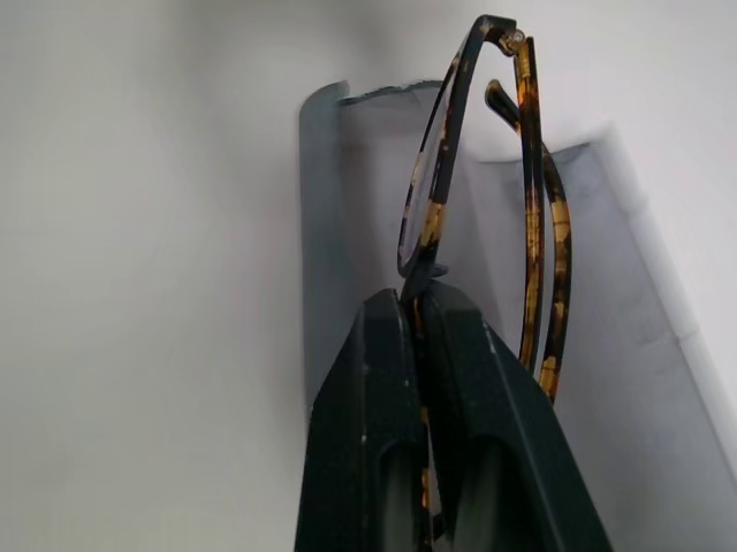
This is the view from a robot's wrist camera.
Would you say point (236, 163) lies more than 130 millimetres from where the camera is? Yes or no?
Yes.
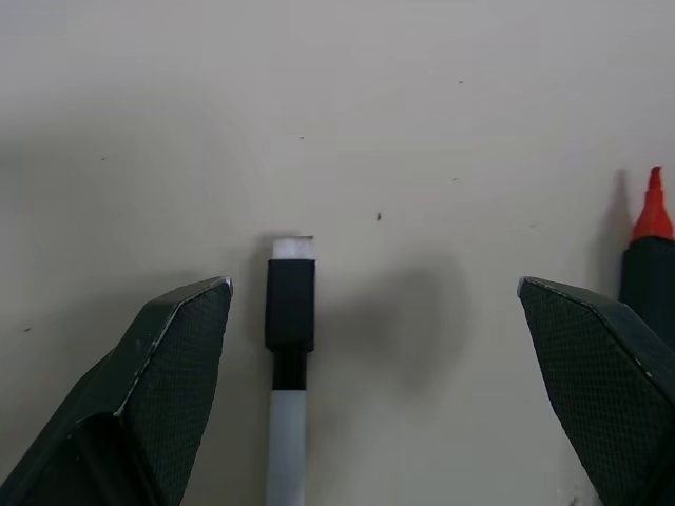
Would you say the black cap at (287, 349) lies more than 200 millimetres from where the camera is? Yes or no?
No.
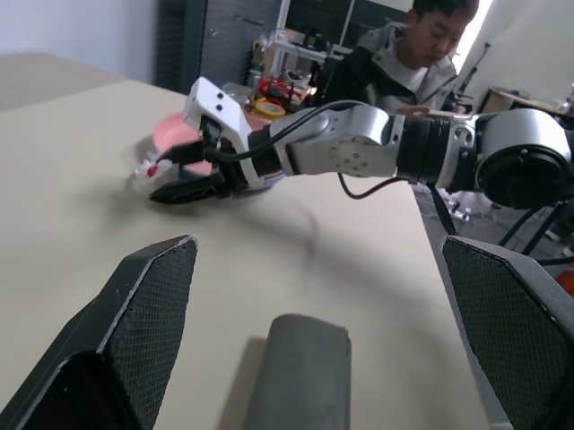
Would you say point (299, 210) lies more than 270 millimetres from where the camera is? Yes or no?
Yes.
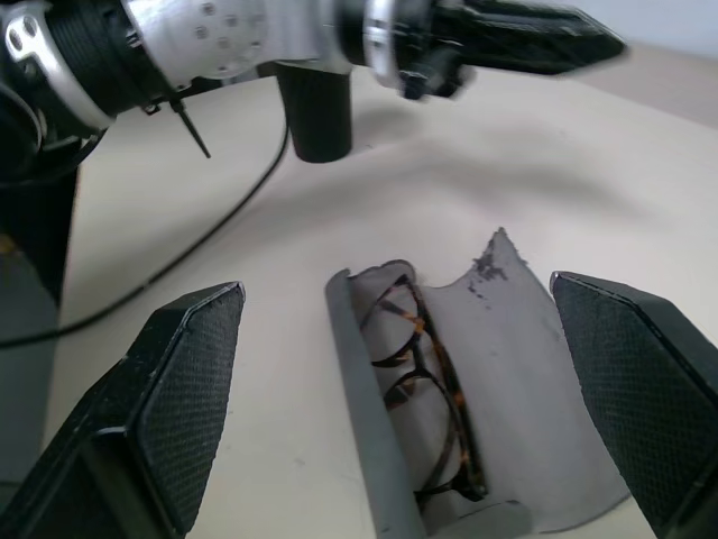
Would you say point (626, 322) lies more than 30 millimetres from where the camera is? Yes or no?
Yes.
